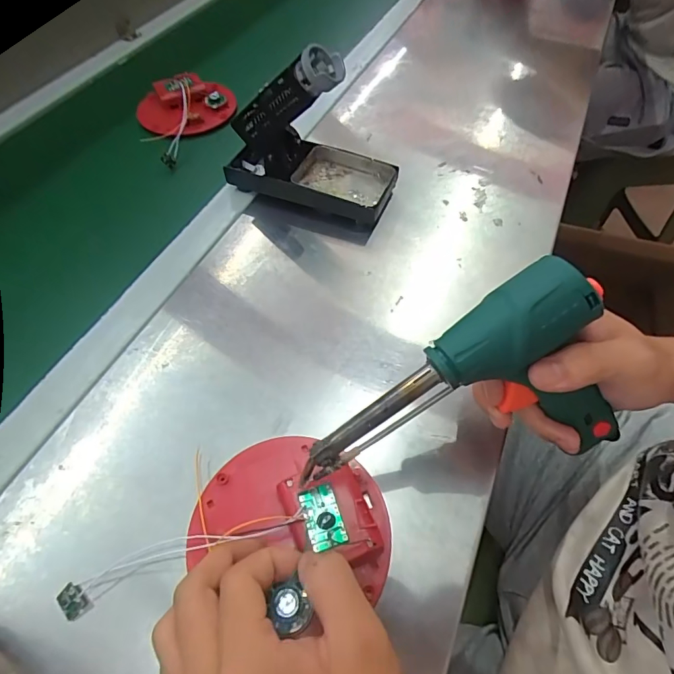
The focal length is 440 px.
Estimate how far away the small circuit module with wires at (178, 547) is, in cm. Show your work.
Edge pixels: (63, 614), (300, 509)
Real size ≈ 15.3 cm
Apparent size = √((300 − 63)² + (614 − 509)²) = 259 px
Depth = focal length × real size / apparent size = 440 × 15.3 / 259 = 26.0 cm
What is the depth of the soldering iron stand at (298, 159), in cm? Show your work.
Edge pixels: (230, 122), (398, 172)
Real size ≈ 16.6 cm
Apparent size = √((398 − 230)² + (172 − 122)²) = 175 px
Depth = focal length × real size / apparent size = 440 × 16.6 / 175 = 41.7 cm
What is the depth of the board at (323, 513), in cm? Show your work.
Edge pixels: (311, 487), (331, 549)
Real size ≈ 3.9 cm
Apparent size = √((331 − 311)² + (549 − 487)²) = 65 px
Depth = focal length × real size / apparent size = 440 × 3.9 / 65 = 26.4 cm
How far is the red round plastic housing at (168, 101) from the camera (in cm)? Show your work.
Edge pixels: (137, 104), (237, 104)
Real size ≈ 12.8 cm
Apparent size = 237 − 137 = 100 px
Depth = focal length × real size / apparent size = 440 × 12.8 / 100 = 56.3 cm
